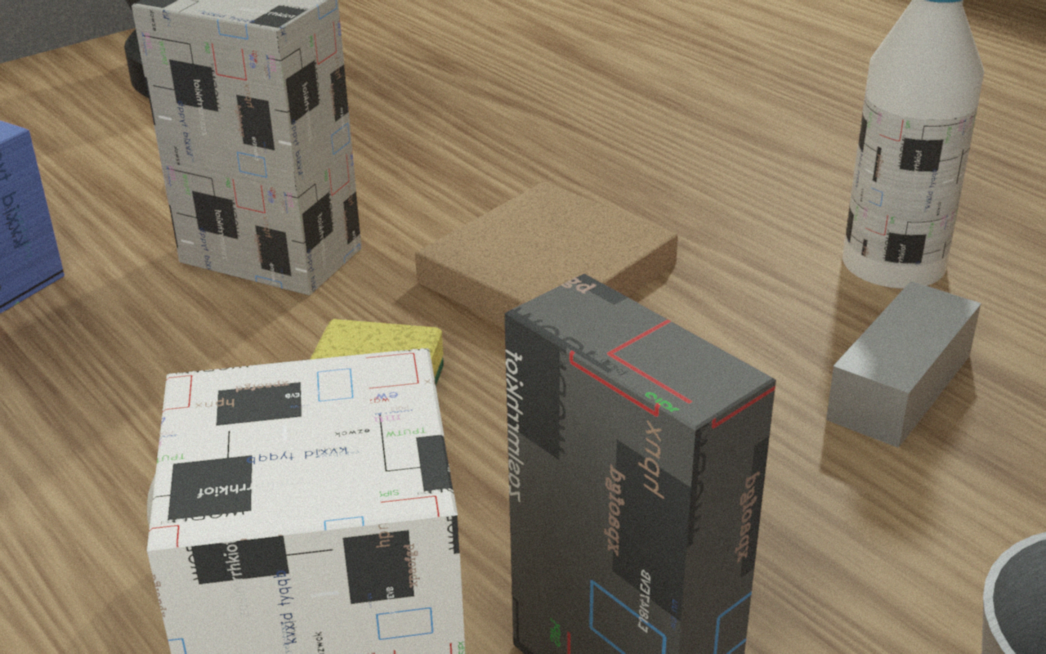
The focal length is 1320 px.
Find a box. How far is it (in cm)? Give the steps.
Position in the image: (543, 251)
Edge pixels: (416, 277), (651, 224)
Size in pixels = √((651 − 416)² + (277 − 224)²) = 241 px
Actual size ≈ 14.4 cm
Distance from the camera = focal length × actual size ÷ size in pixels = 1320 × 14.4 ÷ 241 = 78.9 cm
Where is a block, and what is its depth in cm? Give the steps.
Position in the image: (902, 363)
Edge pixels: (864, 331), (941, 390)
Size in pixels = √((941 − 864)² + (390 − 331)²) = 97 px
Actual size ≈ 5.0 cm
Distance from the camera = focal length × actual size ÷ size in pixels = 1320 × 5.0 ÷ 97 = 68.0 cm
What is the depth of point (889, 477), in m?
0.632
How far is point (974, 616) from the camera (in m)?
0.557
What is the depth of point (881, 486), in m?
0.626
